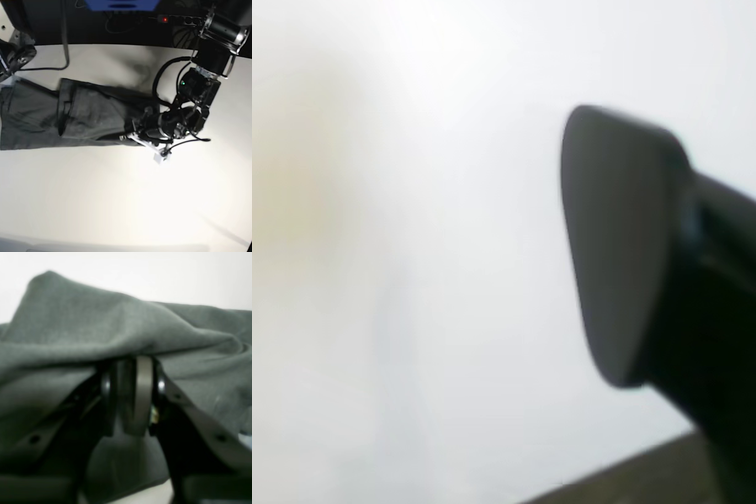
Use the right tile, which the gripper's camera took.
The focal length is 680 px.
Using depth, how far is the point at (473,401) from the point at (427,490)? approx. 4.1 centimeters
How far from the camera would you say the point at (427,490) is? approx. 26.8 centimeters
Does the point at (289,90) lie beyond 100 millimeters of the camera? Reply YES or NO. YES
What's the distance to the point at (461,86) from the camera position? approx. 20.6 centimeters
